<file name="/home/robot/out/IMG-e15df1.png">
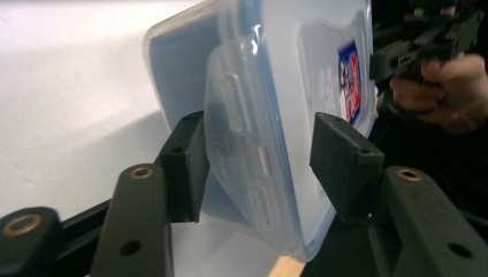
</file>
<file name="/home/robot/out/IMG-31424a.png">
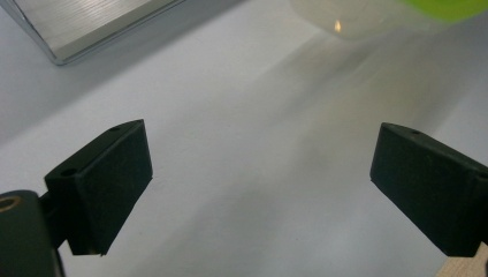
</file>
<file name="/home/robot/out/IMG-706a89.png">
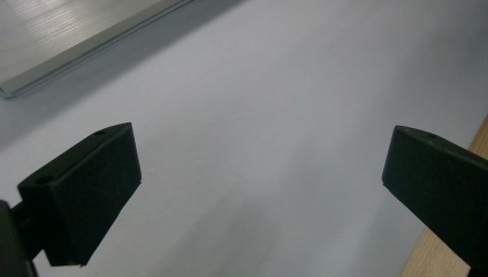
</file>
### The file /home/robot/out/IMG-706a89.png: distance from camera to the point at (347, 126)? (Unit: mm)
174

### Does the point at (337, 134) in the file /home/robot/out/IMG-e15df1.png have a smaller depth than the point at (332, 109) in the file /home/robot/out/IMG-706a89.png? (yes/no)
yes

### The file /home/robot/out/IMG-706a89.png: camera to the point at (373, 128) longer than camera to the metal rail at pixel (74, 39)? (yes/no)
no

